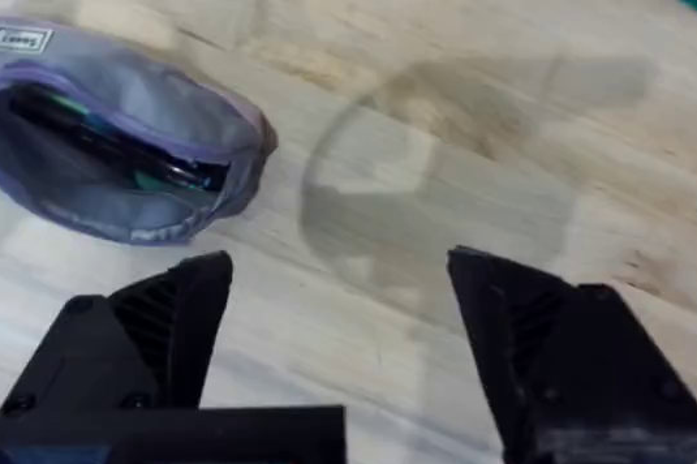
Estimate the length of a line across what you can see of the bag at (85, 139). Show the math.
True size ≈ 11.4 cm
Edge pixels: (50, 218), (127, 48)
Size in the image = √((127 - 50)² + (218 - 48)²) = 187 px
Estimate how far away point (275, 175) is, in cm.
36.6
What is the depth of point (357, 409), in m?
0.407
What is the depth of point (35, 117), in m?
0.324
